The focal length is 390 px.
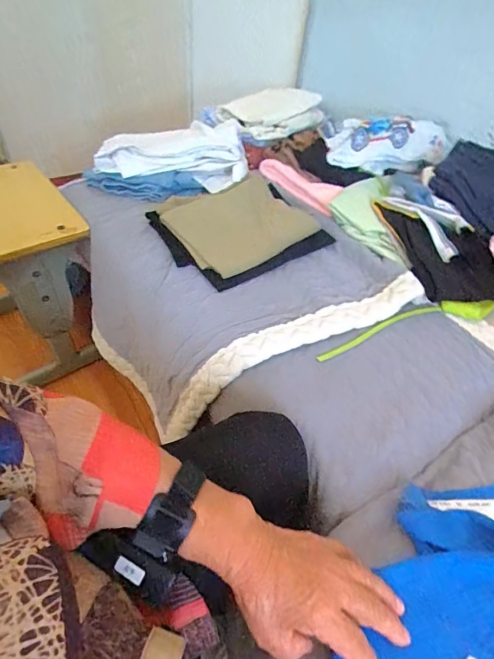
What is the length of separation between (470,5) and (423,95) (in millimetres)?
207

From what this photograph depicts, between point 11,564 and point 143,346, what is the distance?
0.53 metres

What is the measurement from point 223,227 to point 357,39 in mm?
730

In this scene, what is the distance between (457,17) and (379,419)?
1.10 metres

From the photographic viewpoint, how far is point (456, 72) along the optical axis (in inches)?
42.83

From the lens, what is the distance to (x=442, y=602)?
335 millimetres

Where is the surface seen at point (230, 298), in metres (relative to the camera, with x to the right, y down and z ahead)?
(-0.025, -0.046, 0.596)

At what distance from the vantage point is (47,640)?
185 millimetres

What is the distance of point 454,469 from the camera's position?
44.7cm

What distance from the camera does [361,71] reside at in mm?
1071

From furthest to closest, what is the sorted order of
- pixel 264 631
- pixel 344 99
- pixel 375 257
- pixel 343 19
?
pixel 344 99
pixel 343 19
pixel 375 257
pixel 264 631

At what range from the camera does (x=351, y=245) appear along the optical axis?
69.1 cm

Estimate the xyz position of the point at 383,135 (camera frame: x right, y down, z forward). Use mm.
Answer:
(273, -388, 791)

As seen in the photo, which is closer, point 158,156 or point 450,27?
point 158,156

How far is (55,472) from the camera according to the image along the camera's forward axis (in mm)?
270

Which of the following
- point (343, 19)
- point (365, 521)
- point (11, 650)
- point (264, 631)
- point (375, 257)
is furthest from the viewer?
point (343, 19)

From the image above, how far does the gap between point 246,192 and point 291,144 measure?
219mm

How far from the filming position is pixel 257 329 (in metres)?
0.55

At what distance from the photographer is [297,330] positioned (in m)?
0.55

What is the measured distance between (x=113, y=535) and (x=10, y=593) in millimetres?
131

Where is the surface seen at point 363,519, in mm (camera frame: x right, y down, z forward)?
(121, 197, 410)

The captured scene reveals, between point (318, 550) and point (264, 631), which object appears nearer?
point (264, 631)

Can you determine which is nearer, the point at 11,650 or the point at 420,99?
the point at 11,650
